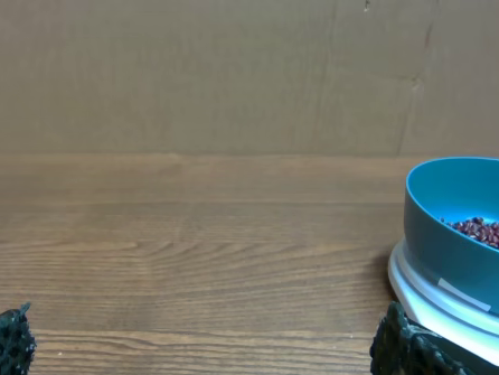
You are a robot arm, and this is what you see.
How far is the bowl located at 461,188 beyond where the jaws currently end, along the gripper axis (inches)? 9.9
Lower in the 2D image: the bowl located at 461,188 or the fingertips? the fingertips
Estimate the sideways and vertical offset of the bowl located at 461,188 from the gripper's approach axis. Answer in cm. right: 24.5; down: 6.9
